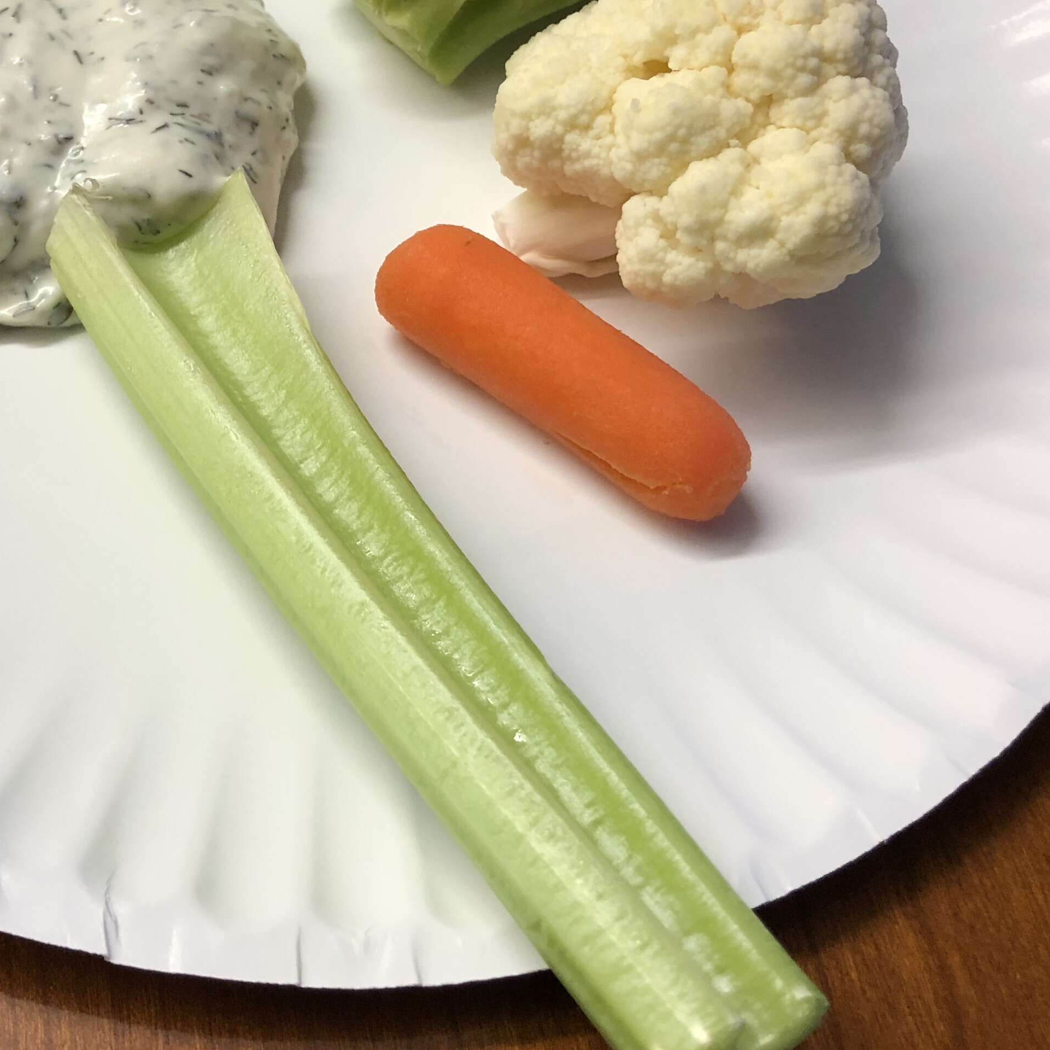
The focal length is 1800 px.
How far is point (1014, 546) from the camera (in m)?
0.22
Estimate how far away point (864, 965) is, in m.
0.20
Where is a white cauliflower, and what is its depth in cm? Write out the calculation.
Position in the image: (707, 128)
Opposite edges: (499, 216), (892, 62)
Size in the image = √((892 - 499)² + (216 - 62)²) = 422 px
Actual size ≈ 5.3 cm
Depth = focal length × actual size / size in the image = 1800 × 5.3 / 422 = 22.6 cm
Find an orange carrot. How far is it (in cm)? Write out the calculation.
Position in the image: (563, 368)
Opposite edges: (392, 253), (735, 492)
Size in the image = √((735 - 392)² + (492 - 253)²) = 418 px
Actual size ≈ 5.3 cm
Depth = focal length × actual size / size in the image = 1800 × 5.3 / 418 = 22.8 cm
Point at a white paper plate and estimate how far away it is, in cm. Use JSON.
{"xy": [23, 492], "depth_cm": 22.4}
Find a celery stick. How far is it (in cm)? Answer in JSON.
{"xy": [435, 655], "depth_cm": 19.8}
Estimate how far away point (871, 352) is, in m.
0.24
